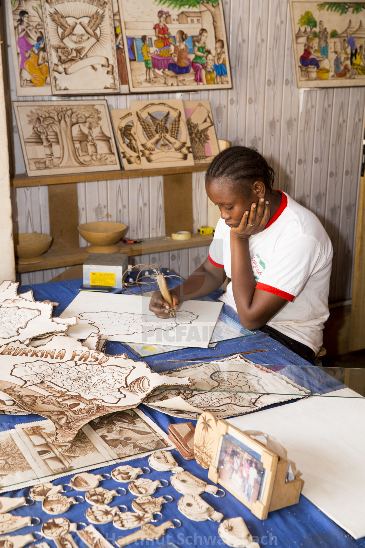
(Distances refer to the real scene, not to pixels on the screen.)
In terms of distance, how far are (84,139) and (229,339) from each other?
172 centimetres

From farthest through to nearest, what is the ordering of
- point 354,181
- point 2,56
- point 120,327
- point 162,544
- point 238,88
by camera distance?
point 354,181
point 238,88
point 2,56
point 120,327
point 162,544

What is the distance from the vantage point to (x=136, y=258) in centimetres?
325

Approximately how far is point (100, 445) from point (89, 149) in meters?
2.13

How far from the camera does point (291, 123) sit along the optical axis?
3545 millimetres

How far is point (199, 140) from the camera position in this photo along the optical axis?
10.3 ft

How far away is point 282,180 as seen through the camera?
11.9ft

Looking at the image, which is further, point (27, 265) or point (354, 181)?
point (354, 181)

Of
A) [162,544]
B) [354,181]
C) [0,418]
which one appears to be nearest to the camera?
[162,544]

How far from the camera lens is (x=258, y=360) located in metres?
1.49

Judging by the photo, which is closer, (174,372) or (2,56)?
(174,372)

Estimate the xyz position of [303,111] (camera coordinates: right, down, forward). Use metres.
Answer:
(0.89, -1.19, 3.55)

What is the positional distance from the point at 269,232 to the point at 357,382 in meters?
0.70

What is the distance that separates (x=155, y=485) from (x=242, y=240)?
3.31 ft

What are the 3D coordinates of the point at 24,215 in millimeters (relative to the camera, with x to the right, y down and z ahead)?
(-940, -349, 2877)

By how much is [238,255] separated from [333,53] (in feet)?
8.17

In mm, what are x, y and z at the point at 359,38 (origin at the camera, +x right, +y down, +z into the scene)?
(1313, -1748, 3574)

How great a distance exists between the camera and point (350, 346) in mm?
3777

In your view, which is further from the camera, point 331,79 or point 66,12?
point 331,79

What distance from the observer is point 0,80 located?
1.87 meters

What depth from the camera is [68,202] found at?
9.69 feet

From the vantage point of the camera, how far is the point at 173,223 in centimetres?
331

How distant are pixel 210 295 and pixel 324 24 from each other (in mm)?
2425
